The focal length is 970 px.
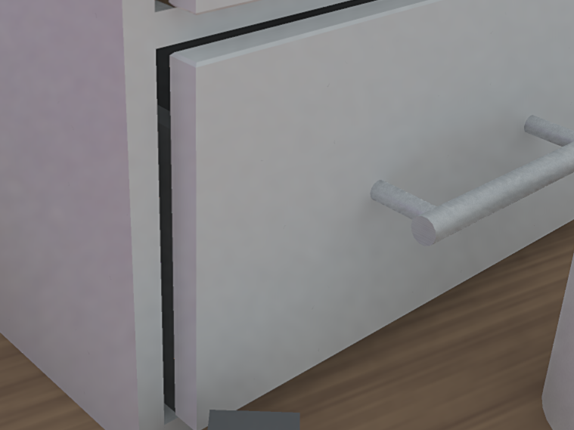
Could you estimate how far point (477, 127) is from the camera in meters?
0.384

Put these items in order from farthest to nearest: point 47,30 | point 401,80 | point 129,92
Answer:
point 401,80, point 47,30, point 129,92

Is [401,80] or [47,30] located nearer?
[47,30]

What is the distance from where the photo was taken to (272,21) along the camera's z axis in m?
0.592

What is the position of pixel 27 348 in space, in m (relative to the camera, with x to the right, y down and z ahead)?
(-0.103, 0.053, 0.383)

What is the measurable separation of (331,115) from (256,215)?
0.041 m

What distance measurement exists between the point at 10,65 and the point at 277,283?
11.5 cm

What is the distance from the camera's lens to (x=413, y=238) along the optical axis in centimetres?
38.4

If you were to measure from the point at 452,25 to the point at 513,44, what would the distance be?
4.5 cm

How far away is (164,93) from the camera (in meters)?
0.554

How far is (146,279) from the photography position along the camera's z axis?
1.002 ft

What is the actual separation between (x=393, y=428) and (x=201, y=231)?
0.118 metres

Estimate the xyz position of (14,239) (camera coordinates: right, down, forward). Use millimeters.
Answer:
(-101, 9, 359)

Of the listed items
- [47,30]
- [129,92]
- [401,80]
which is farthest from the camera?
[401,80]

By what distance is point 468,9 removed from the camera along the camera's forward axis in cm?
34.9

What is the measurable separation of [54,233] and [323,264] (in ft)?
0.312

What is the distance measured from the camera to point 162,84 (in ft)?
1.807

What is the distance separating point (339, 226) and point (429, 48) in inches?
2.78

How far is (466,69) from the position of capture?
14.30 inches

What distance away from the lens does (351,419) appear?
0.364 metres

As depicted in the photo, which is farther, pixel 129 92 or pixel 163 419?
pixel 163 419

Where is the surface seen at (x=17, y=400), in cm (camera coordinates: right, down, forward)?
(-10.2, 7.0, 36.5)
